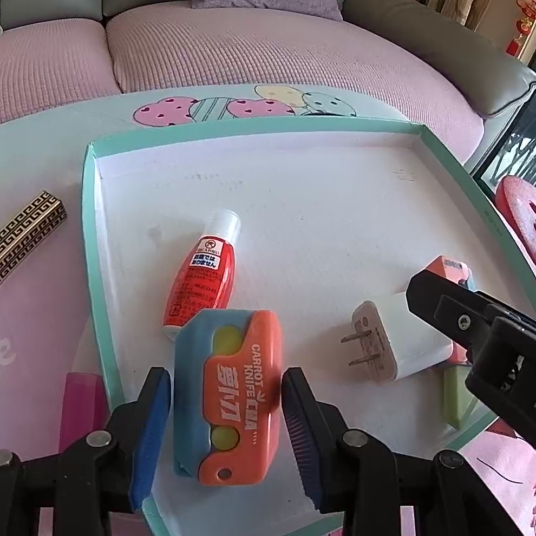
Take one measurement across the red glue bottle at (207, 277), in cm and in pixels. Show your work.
Physical size ≈ 2.7 cm
Opposite edges: (180, 267), (233, 288)
Size in pixels = √((233 - 180)² + (288 - 267)²) = 57 px
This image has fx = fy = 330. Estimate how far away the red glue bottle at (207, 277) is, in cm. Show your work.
Distance = focal length × physical size / size in pixels = 330 × 2.7 / 57 = 15.6 cm
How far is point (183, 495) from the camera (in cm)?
12.5
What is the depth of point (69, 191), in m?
0.200
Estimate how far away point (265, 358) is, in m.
0.116
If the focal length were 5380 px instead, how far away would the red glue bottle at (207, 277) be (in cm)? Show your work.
Distance = focal length × physical size / size in pixels = 5380 × 2.7 / 57 = 254.8 cm
